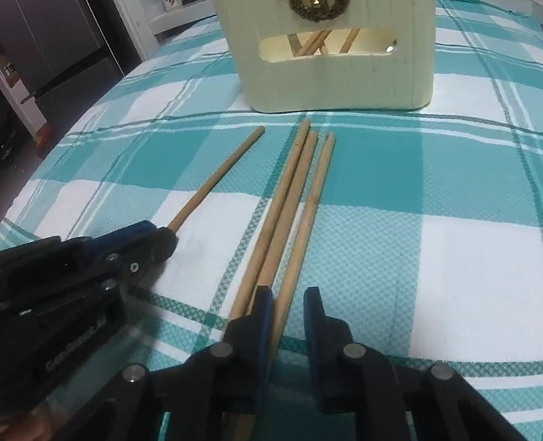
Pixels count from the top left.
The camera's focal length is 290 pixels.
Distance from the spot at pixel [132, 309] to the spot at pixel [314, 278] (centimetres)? 10.5
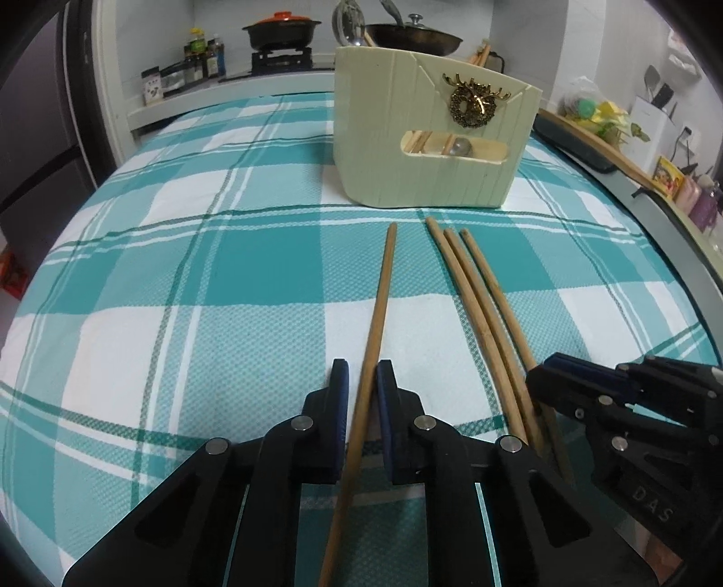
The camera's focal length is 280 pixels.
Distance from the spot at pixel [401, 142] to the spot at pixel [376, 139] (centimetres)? 1.7
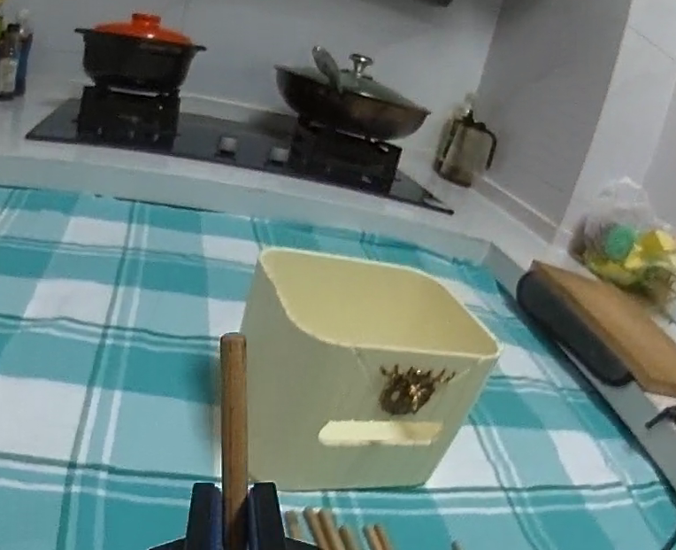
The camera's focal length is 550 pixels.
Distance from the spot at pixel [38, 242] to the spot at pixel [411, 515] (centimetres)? 49.4
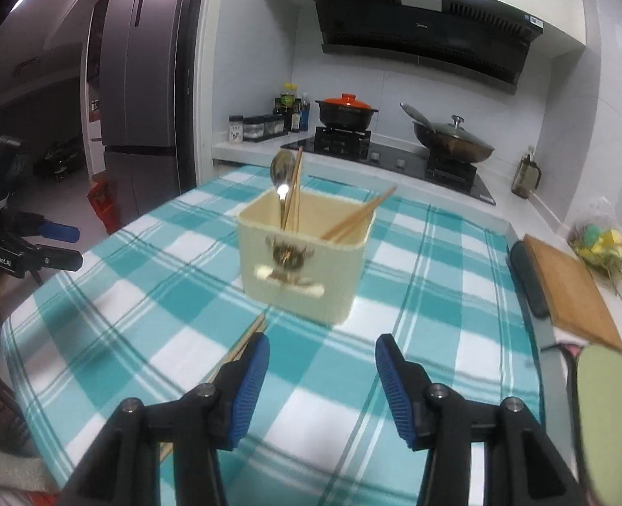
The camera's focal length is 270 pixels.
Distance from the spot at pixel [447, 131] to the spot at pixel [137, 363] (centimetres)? 97.5
